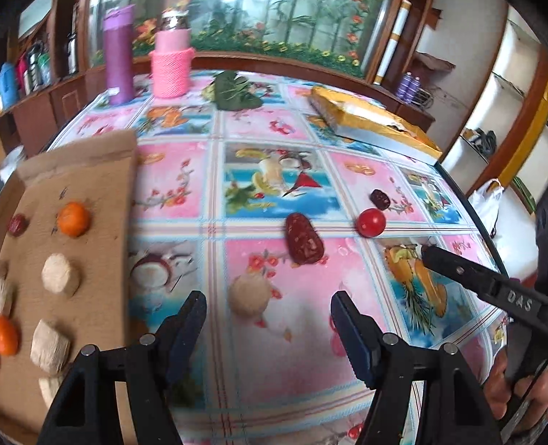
| more remote of the spot at (160,89) and the spot at (407,233) | the spot at (160,89) |
| the spot at (139,181) camera range | 20.0 centimeters |
| camera-nearest of the spot at (171,132) and the spot at (196,189) | the spot at (196,189) |
| the spot at (407,233) → the spot at (372,356) length | 21.6 centimeters |
| camera distance the spot at (239,110) minus the spot at (372,356) | 28.6 centimeters |
| d(the spot at (239,110), the spot at (171,132)) | 13.5 centimeters |
